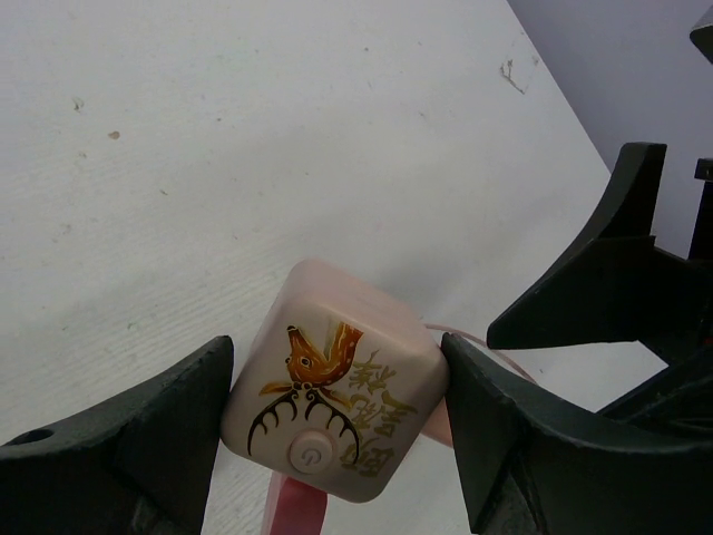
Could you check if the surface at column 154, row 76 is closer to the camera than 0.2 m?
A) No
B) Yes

A

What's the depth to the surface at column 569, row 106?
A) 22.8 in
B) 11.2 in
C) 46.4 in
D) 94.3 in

A

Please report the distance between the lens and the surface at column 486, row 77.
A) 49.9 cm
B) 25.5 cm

A

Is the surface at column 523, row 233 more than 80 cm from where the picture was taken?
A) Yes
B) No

B

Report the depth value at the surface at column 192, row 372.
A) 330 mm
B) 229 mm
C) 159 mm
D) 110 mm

D

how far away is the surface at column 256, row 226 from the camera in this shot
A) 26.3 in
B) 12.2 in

B

